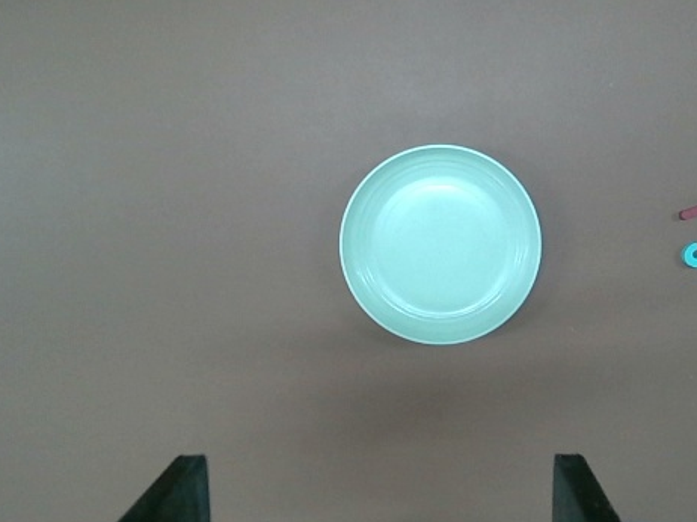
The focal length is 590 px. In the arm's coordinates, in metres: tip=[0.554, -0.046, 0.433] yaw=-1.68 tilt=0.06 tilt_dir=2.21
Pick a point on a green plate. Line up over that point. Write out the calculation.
Green plate: pixel (439, 225)
Where the gripper would land: (429, 251)
Error right in the picture ≈ 0.010 m
Error up in the picture ≈ 0.026 m
Picture right, in the arm's axes = (cos(yaw), sin(yaw)) = (cos(-1.68), sin(-1.68)) = (-0.109, -0.994)
Picture up, in the arm's axes = (-sin(yaw), cos(yaw)) = (0.994, -0.109)
Move = error right · picture right + error up · picture up = 0.010 · (-0.109, -0.994) + 0.026 · (0.994, -0.109) = (0.025, -0.013) m
Target = tip + move = (0.554, -0.046) + (0.025, -0.013) = (0.579, -0.059) m
Distance to move = √(0.025² + (-0.013)²) = 0.028 m
Lined up to begin with (within 0.02 m)? 0.028 ≥ 0.02, so no
